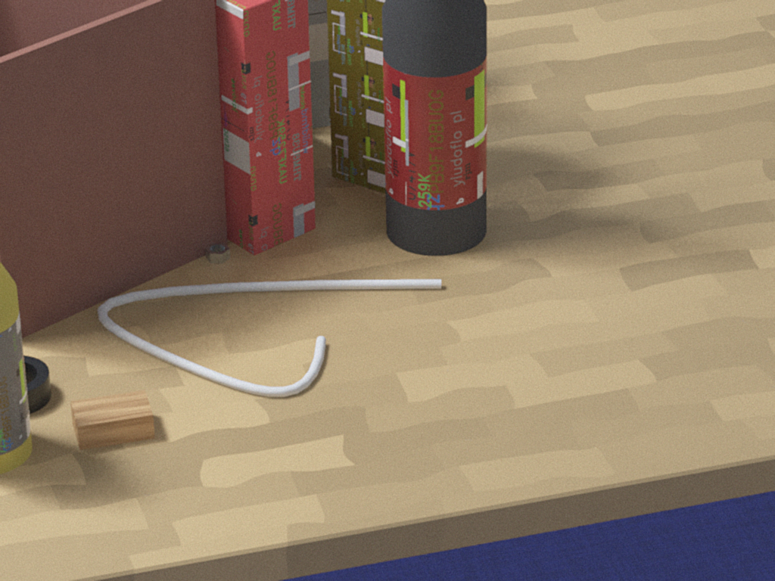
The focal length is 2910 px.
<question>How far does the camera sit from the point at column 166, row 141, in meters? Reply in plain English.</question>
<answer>It's about 2.10 m away.</answer>
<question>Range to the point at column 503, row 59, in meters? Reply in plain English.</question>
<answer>Depth: 2.44 m.</answer>
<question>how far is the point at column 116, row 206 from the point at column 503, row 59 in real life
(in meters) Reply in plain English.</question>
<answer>Roughly 0.47 m.</answer>
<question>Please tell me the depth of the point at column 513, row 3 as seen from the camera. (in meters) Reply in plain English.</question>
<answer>2.53 m from the camera.</answer>
